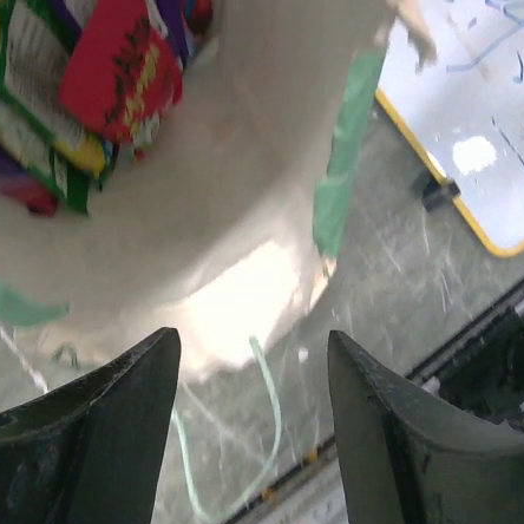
The lateral shift required before the jaws line up with the green snack packet at pixel (x=17, y=46) is 0.123 m to the left.
The small red packet at pixel (x=122, y=77) lies at roughly 0.251 m from the camera.
The small red packet at pixel (x=122, y=77) is positioned to the gripper's left.
Looking down the gripper's axis, the fingertips are behind the green snack packet at pixel (x=17, y=46) by 0.141 m.
